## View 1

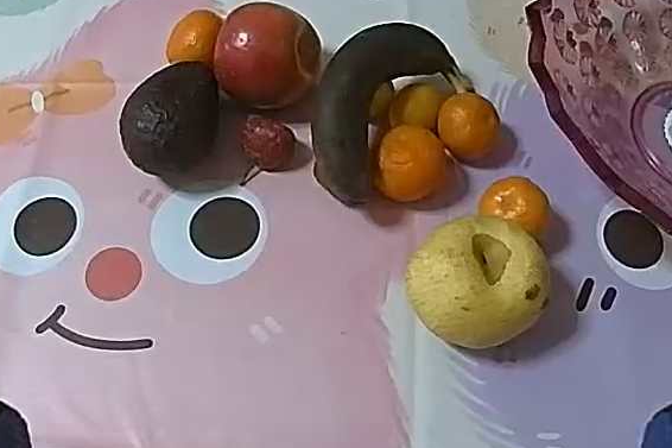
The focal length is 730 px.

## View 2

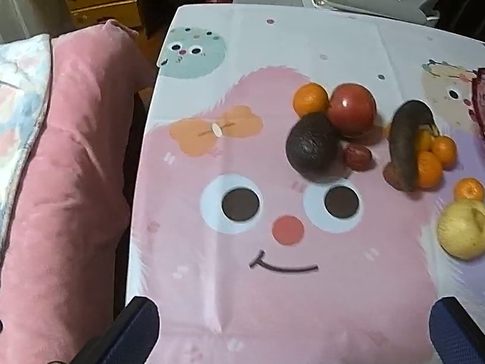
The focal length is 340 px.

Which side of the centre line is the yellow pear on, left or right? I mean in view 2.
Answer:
right
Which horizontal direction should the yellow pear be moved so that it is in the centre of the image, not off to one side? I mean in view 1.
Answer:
left
